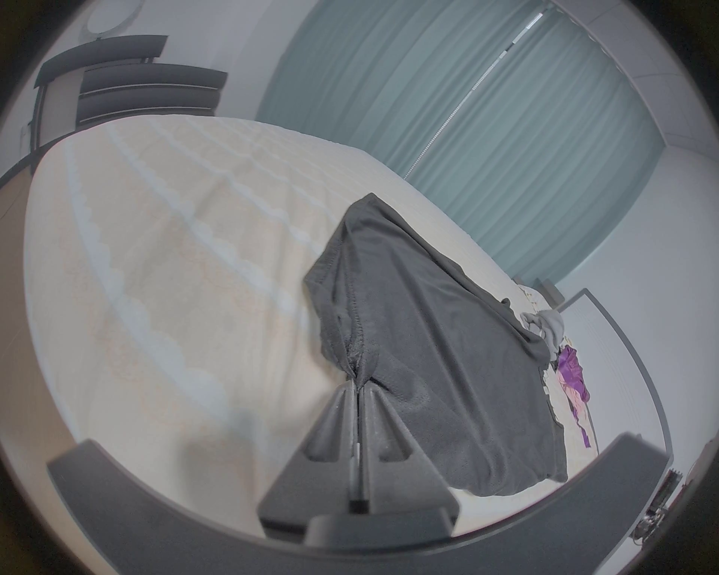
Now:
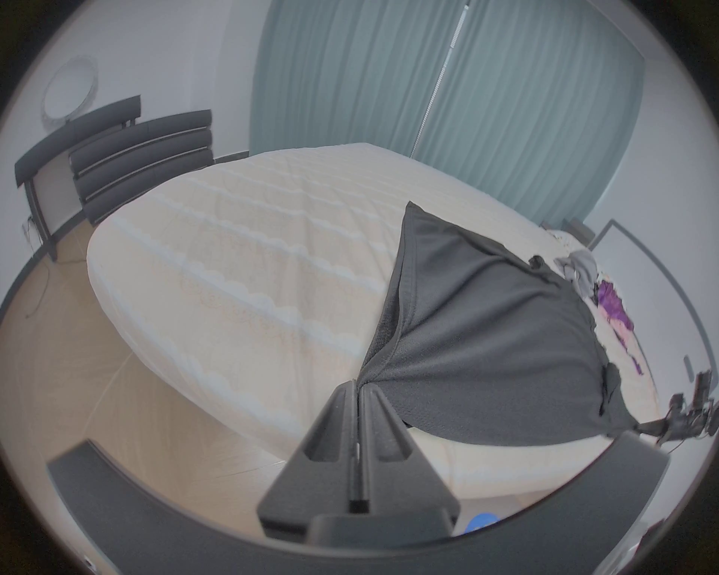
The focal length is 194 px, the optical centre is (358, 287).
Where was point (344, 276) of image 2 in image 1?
[218, 254]
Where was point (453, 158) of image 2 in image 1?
[444, 192]
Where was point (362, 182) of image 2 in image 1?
[331, 172]
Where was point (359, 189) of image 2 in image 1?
[321, 176]
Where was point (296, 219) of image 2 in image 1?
[215, 177]
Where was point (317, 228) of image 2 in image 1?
[232, 192]
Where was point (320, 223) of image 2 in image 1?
[240, 189]
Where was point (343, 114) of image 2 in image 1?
[351, 119]
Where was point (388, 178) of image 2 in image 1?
[365, 181]
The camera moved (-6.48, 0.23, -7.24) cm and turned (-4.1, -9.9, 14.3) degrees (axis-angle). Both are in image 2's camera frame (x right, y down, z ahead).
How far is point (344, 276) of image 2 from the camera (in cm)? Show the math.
In image 1: (218, 254)
Lens distortion: too large to triangulate
Depth by eye: about 20.3 cm
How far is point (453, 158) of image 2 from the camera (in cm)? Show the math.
In image 1: (444, 192)
Lens distortion: too large to triangulate
Depth by eye: about 122.7 cm
